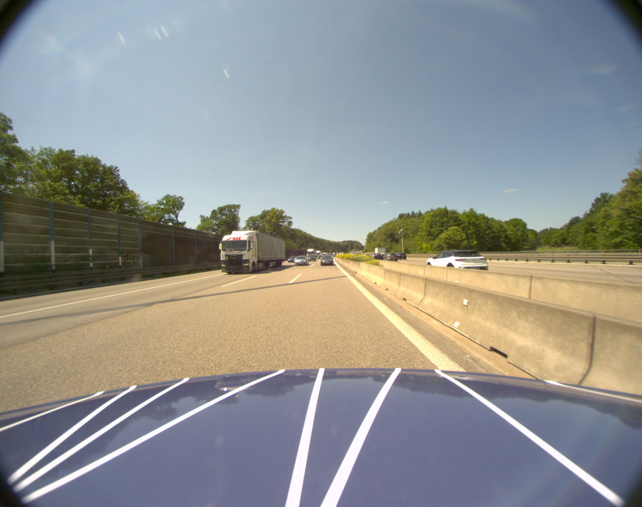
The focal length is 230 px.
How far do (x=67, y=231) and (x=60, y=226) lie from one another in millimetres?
404

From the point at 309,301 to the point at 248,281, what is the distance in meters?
8.17

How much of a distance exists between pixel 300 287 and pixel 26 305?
421 inches

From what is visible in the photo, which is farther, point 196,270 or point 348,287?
point 196,270

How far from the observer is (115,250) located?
16372 millimetres

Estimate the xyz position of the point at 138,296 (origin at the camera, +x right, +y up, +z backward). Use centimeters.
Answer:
(-824, -182, -1010)

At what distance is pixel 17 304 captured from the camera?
9.02 metres

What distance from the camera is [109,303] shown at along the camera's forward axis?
8.74 meters

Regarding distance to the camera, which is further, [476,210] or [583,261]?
[476,210]

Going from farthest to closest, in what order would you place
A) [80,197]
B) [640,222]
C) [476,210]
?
1. [476,210]
2. [80,197]
3. [640,222]

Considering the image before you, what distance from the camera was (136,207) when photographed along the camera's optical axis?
38.8 metres

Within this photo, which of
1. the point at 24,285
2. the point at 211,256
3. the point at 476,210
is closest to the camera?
the point at 24,285

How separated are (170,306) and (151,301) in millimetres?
1828

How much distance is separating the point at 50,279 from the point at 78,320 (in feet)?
28.4

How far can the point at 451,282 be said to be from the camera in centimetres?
816

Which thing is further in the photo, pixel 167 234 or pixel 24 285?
pixel 167 234

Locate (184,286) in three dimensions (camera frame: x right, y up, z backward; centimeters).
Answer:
(-814, -178, -1330)

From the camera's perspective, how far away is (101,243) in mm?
15417

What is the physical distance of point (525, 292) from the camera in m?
5.14

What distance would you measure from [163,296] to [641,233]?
34.6 meters

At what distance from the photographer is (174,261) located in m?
22.6

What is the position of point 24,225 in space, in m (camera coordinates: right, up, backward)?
(-15.19, 1.54, -11.52)

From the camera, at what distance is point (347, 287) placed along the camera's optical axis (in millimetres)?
11350
